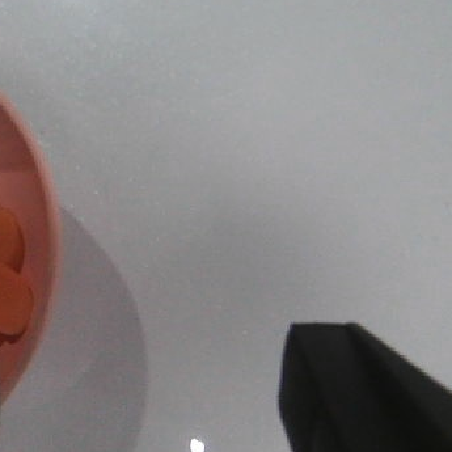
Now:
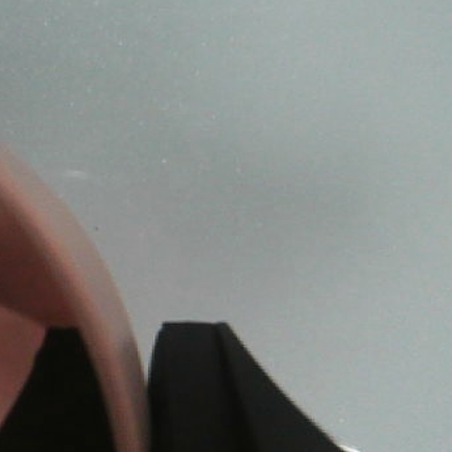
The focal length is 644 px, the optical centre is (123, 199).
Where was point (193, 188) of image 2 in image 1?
[105, 84]
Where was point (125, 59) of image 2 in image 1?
[35, 5]
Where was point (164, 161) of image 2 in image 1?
[79, 70]
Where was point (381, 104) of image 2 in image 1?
out of view
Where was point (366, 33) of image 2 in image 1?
out of view
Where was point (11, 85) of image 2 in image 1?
out of view
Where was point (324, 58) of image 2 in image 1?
out of view
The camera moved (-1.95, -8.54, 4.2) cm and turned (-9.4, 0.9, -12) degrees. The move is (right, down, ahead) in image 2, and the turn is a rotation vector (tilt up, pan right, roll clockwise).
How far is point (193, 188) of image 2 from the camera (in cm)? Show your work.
Match in image 1: (105, 84)
Lens distortion: small
With the camera's turn undone = (105, 84) rotated by (9.4, -0.9, 12) degrees = (131, -31)
Parallax in y = -31 - 188 = -219 px
Pixels from centre = -31 - 199 = -230 px
Depth = (focal length * move down - pixels from centre * move ahead) / parallax = (644 * (-8.54) - (-230) * 4.2) / (-219) = (-5499.76 - (-966)) / (-219) = -4533.76 / (-219) = 20.7 cm
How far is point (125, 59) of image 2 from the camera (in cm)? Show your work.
Match in image 1: (35, 5)
Lens distortion: small
With the camera's turn undone = (35, 5) rotated by (9.4, -0.9, 12) degrees = (75, -134)
Parallax in y = -134 - 59 = -193 px
Pixels from centre = -134 - 199 = -333 px
Depth = (focal length * move down - pixels from centre * move ahead) / parallax = (644 * (-8.54) - (-333) * 4.2) / (-193) = (-5499.76 - (-1398.6)) / (-193) = -4101.16 / (-193) = 21.2 cm
